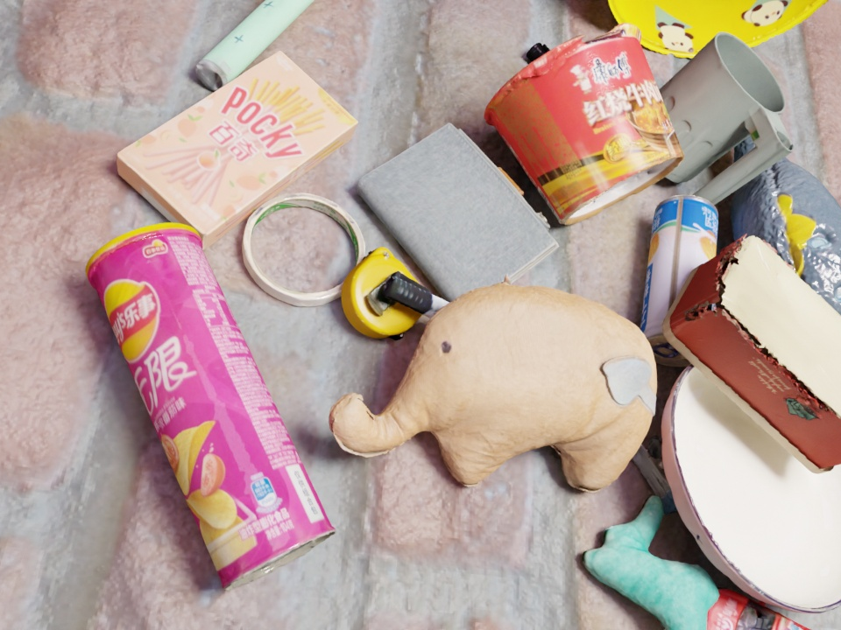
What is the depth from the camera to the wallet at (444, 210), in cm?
61.5
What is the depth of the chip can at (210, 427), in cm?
47.9
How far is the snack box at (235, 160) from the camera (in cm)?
58.4
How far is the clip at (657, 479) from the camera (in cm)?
58.5
